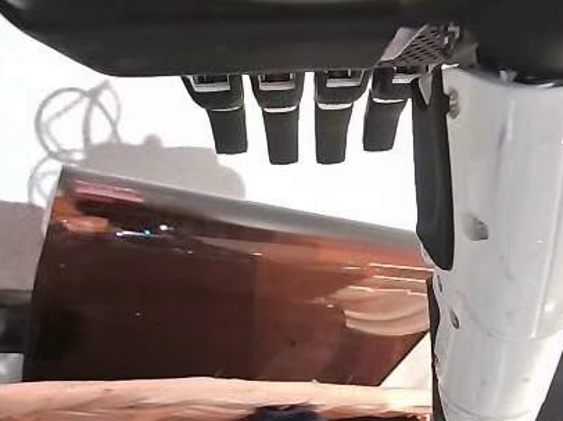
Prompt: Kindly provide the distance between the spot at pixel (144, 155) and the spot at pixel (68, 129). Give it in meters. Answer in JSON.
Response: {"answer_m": 0.074}

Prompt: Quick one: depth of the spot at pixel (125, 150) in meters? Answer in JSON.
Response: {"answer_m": 0.461}

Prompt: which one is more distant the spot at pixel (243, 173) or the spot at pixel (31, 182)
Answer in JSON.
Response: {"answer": "spot at pixel (243, 173)"}

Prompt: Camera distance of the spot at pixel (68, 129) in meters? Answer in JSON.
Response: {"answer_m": 0.445}

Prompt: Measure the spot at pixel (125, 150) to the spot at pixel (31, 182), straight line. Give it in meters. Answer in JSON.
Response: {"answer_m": 0.089}

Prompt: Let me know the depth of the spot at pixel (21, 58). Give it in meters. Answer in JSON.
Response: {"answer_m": 0.434}

